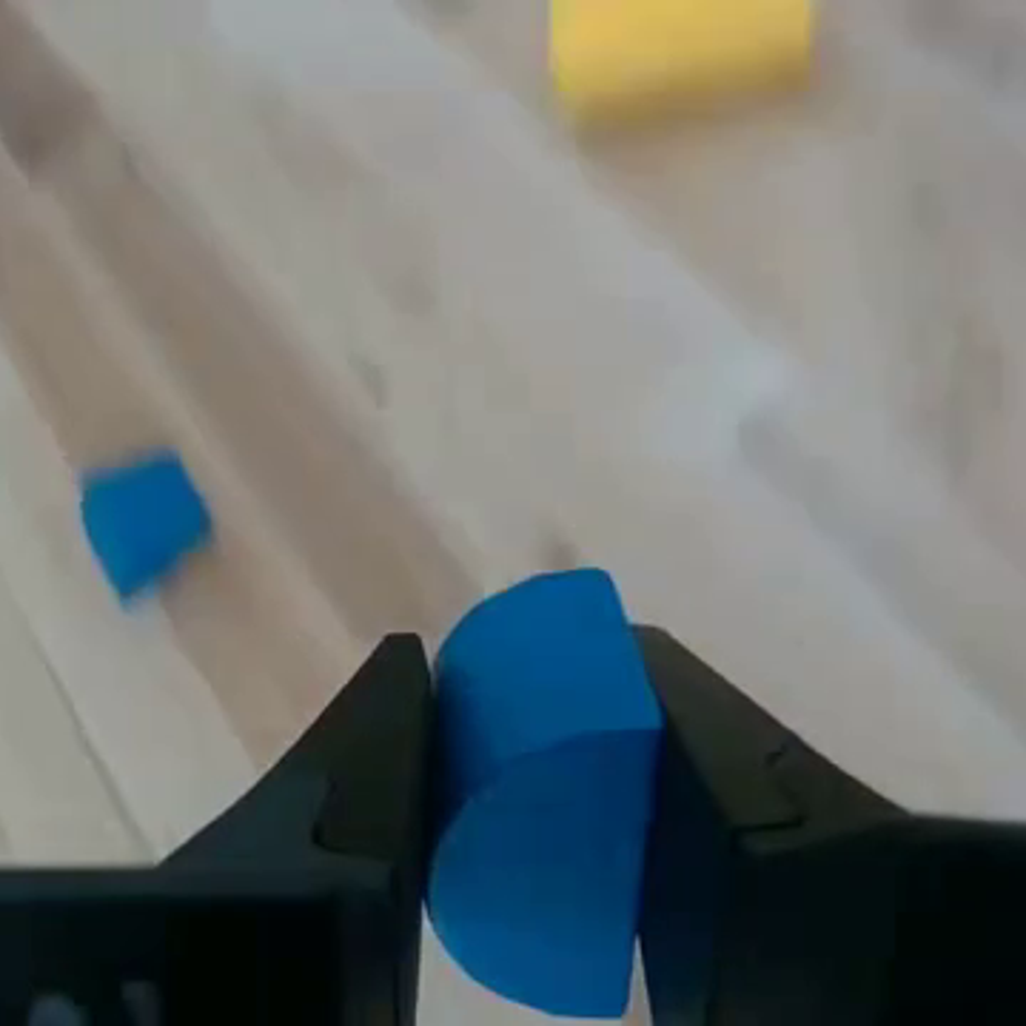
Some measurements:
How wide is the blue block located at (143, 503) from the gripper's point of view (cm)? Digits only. 3.4
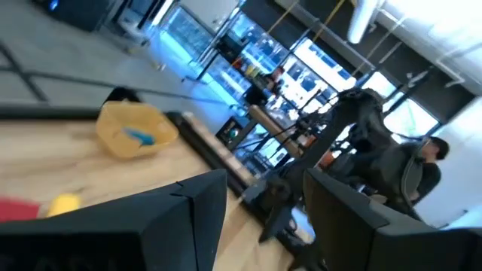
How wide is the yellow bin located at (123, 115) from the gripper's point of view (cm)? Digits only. 16.5
